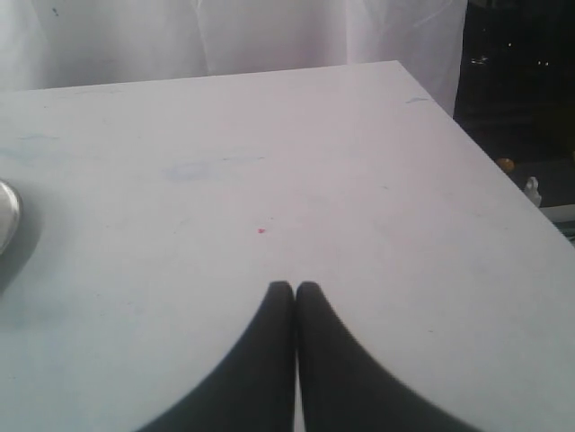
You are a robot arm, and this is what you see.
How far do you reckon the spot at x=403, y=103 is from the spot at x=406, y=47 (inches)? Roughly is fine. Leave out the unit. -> 8
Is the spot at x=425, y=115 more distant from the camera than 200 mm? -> yes
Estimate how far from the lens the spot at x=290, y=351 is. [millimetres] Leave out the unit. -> 89
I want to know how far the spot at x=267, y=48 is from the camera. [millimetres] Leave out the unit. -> 701
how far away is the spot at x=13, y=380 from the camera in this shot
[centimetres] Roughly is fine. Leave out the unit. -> 27
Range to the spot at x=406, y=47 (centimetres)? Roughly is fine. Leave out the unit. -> 71
